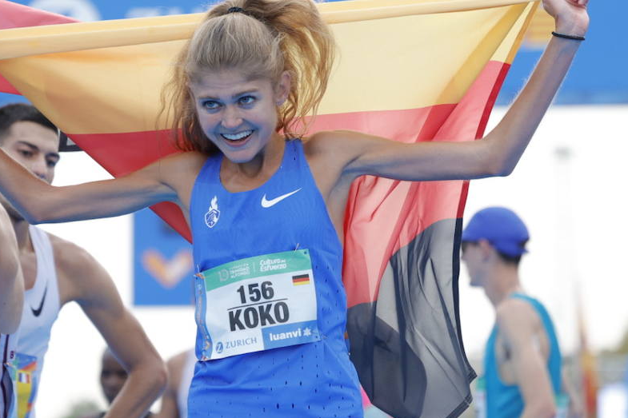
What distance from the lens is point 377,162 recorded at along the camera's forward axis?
6.78 m

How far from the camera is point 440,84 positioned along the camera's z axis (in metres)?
7.63

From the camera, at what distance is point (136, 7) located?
19591mm

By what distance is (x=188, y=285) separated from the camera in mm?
21439

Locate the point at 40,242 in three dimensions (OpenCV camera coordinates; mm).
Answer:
(-946, 116, 9243)

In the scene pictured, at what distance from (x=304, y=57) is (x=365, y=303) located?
0.85 m

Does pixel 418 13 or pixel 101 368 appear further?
pixel 101 368

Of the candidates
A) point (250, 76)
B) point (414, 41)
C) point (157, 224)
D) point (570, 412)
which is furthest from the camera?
point (157, 224)

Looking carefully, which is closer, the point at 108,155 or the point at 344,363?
the point at 344,363

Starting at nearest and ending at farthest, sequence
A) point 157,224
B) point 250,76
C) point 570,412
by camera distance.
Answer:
point 250,76
point 570,412
point 157,224

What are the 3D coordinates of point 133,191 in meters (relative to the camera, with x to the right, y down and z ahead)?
(-0.47, -0.05, 6.99)

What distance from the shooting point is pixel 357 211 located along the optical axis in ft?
24.7

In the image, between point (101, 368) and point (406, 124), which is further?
point (101, 368)

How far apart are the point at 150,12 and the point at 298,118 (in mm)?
12236

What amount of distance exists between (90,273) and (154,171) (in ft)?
8.09

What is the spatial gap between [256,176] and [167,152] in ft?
3.54

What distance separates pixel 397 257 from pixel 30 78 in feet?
3.88

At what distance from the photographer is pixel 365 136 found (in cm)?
690

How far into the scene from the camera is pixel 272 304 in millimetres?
6402

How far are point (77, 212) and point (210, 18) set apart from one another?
63 centimetres

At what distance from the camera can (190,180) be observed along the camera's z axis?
6934 mm

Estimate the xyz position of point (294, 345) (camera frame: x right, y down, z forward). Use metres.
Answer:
(-0.05, 0.33, 6.40)

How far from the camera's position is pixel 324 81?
6.91m
